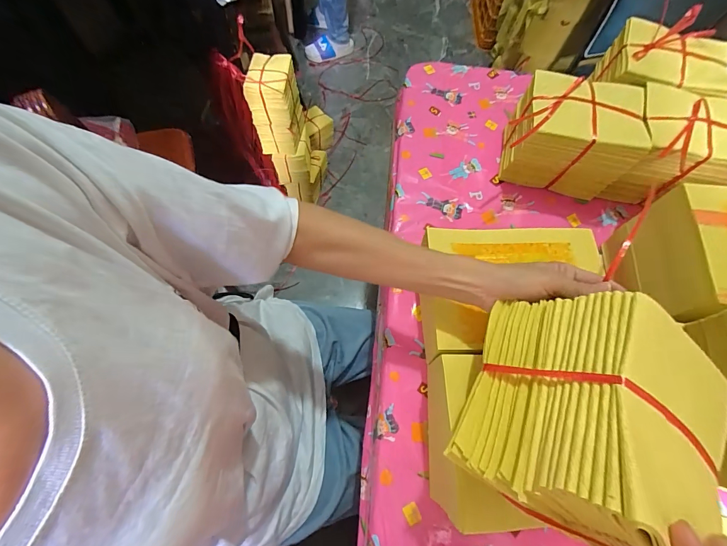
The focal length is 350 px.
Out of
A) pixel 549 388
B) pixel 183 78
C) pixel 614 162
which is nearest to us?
pixel 549 388

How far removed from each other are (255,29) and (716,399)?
1850 millimetres

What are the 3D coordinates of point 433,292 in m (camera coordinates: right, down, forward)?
(0.076, 0.021, 0.387)

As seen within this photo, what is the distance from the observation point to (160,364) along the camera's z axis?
22.7cm

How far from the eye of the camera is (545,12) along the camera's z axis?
1.18 m

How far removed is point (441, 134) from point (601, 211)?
0.30 meters

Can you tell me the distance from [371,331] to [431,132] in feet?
1.28

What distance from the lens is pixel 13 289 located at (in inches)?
6.61

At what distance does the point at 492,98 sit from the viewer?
67.3 centimetres

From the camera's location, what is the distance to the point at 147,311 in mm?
234

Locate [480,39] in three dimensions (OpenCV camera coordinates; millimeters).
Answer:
(576, -1145, 1737)

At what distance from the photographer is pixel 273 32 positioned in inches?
62.56

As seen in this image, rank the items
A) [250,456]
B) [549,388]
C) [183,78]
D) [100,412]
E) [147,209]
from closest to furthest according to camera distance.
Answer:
[100,412], [147,209], [549,388], [250,456], [183,78]

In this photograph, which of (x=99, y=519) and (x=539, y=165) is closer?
(x=99, y=519)

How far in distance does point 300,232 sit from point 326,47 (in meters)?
1.66

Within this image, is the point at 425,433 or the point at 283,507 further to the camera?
the point at 283,507

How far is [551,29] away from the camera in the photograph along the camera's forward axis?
1223mm

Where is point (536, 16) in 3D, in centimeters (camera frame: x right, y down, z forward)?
(59.1, -87.8, 121.1)

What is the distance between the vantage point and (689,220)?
0.43 meters

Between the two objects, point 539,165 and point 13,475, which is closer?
point 13,475

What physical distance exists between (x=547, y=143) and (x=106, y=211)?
0.53m

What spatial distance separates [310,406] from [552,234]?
457 mm

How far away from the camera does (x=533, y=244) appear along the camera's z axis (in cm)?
47.5
